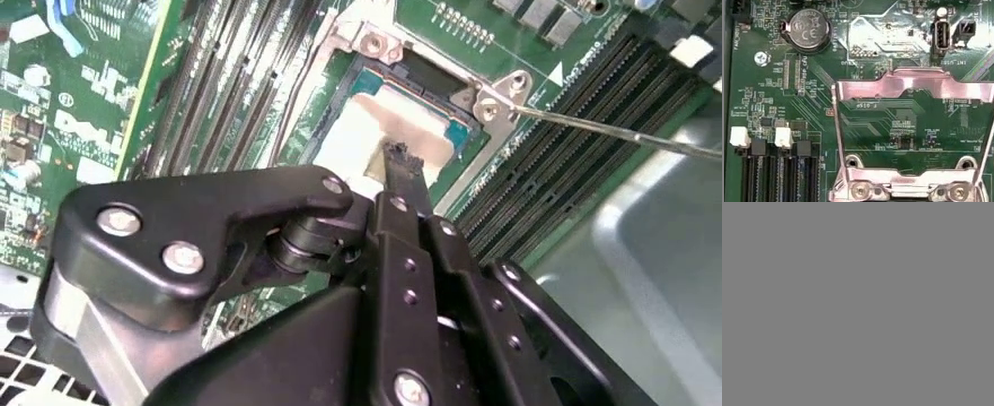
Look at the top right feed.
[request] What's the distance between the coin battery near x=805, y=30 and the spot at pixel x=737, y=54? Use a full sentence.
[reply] Going straight from the coin battery near x=805, y=30 to the spot at pixel x=737, y=54 covers 3.8 centimeters.
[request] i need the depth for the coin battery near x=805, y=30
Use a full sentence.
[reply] In this image, the depth of the coin battery near x=805, y=30 is roughly 18.5 centimeters.
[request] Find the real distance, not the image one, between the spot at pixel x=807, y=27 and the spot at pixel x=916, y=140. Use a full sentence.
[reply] Measured point to point, the spot at pixel x=807, y=27 and the spot at pixel x=916, y=140 are 7.7 centimeters apart.
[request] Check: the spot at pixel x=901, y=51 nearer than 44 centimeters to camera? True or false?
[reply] true
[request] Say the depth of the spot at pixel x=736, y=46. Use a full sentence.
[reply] The z-distance from the camera to the spot at pixel x=736, y=46 is 19.4 centimeters.
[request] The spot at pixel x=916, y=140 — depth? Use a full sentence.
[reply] Relative to the camera, the spot at pixel x=916, y=140 sits at a depth of 17.9 centimeters.
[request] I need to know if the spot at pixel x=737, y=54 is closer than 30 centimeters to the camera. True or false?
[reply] true
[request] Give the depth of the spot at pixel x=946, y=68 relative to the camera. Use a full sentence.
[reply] In this image, the depth of the spot at pixel x=946, y=68 is roughly 17.9 centimeters.
